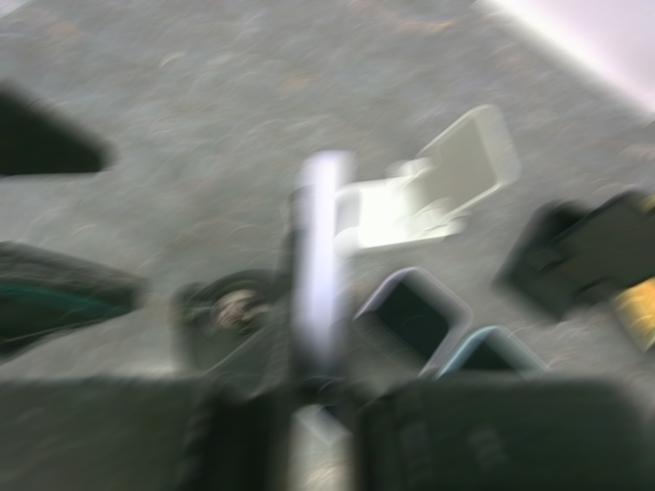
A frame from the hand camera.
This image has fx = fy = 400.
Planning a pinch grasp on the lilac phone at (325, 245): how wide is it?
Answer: 12 millimeters
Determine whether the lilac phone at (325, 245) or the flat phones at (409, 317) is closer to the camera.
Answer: the lilac phone
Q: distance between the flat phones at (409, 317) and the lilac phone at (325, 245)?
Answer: 250 millimeters
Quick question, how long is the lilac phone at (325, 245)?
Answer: 70 millimeters
